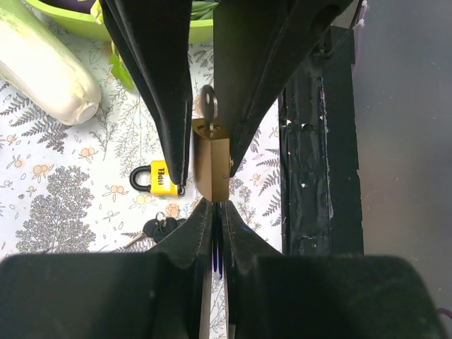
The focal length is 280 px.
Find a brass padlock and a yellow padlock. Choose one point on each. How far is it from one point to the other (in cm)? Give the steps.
Brass padlock: pixel (210, 138), depth: about 9.9 cm
Yellow padlock: pixel (160, 185), depth: about 34.4 cm
Difference across the image: about 7.6 cm
Depth difference = 34.4 - 9.9 = 24.5 cm
Total distance = sqrt(difference across the image^2 + depth difference^2) = sqrt(7.6^2 + 24.5^2) = 25.7 cm
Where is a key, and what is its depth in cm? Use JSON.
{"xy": [152, 224], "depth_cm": 35.6}
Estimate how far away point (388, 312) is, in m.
0.03
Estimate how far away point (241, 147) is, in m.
0.12
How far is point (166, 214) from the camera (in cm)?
36.8
